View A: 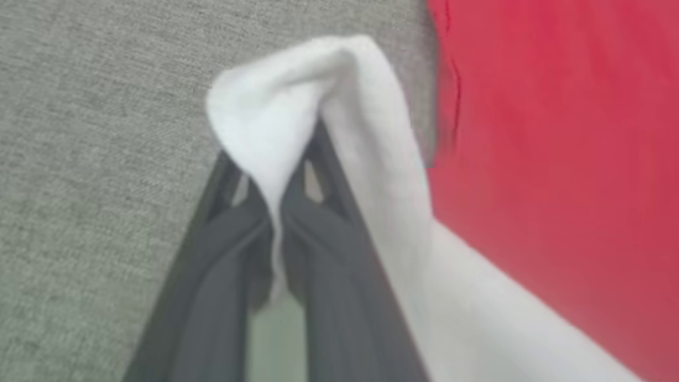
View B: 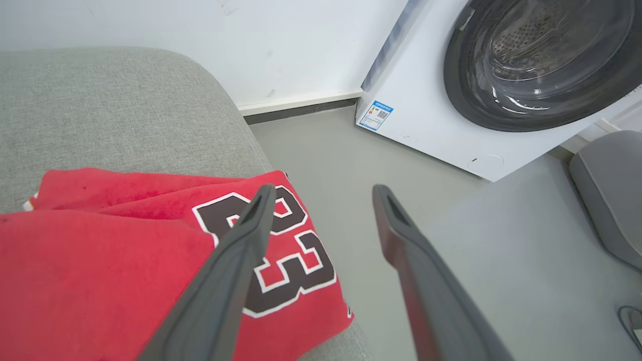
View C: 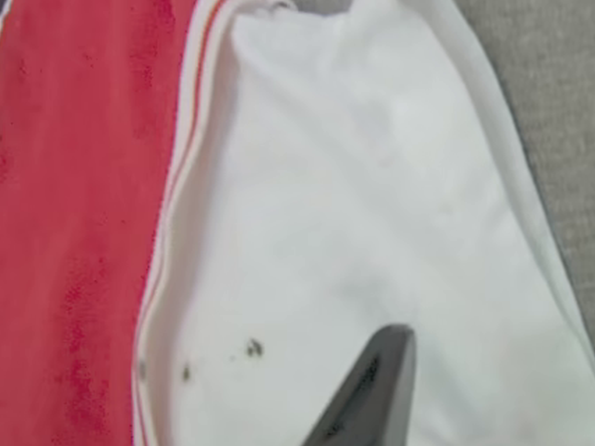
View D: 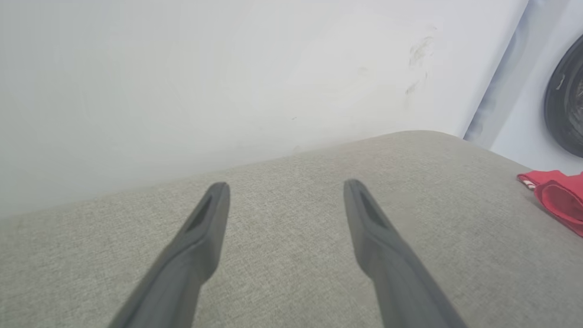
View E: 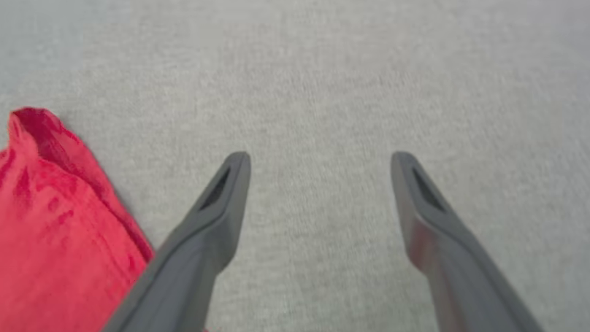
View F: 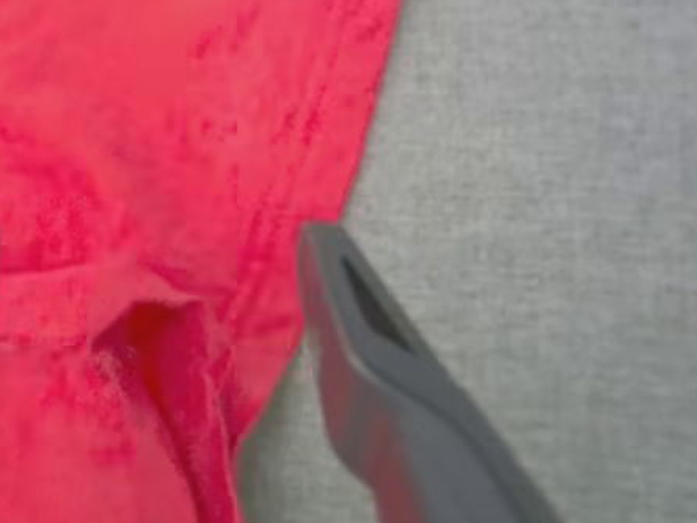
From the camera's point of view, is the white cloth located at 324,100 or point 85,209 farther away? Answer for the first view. Point 85,209 is farther.
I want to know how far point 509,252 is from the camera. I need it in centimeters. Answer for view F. About 18.6 cm.
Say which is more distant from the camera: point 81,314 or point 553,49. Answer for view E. Point 553,49, it's more distant.
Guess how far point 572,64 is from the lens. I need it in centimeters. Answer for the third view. Estimated at 14.3 cm.
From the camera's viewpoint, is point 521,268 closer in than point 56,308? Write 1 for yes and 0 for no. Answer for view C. 1
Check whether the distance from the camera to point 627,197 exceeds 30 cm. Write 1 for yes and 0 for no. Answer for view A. 0
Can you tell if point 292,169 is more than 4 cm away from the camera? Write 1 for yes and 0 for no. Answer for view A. 1
